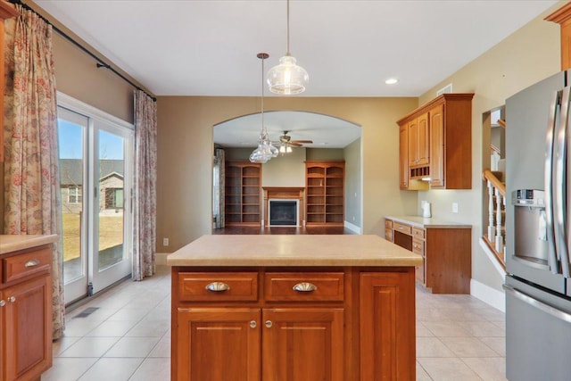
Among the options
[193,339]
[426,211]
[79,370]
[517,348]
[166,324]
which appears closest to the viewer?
[193,339]

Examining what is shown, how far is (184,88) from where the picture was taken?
4.88 m

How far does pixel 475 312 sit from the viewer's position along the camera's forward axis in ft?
11.0

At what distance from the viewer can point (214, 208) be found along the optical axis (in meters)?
10.2

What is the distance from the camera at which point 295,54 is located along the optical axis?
3.66 m

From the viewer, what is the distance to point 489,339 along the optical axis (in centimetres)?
274

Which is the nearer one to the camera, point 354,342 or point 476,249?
point 354,342

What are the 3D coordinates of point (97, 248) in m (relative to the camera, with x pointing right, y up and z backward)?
(-2.24, -0.69, -3.80)

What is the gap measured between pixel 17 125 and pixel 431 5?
3.43 m

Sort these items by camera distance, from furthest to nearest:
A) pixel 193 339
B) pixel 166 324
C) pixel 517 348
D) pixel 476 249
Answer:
pixel 476 249
pixel 166 324
pixel 517 348
pixel 193 339

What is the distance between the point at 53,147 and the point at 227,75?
7.56ft

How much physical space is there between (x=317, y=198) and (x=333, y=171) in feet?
3.59

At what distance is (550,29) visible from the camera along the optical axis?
2754mm

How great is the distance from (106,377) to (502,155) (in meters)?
5.15

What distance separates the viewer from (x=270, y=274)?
1.57 m

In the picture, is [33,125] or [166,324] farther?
[166,324]

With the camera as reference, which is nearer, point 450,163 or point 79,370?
point 79,370

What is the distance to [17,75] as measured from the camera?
93.7 inches

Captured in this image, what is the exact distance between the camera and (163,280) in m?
4.44

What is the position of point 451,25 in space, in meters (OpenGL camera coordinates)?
(1.58, 1.57, -3.02)

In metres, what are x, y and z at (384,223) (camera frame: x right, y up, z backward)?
(1.64, -0.55, -5.25)

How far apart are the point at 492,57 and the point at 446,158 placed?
1180 millimetres

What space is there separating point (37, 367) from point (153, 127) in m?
3.59
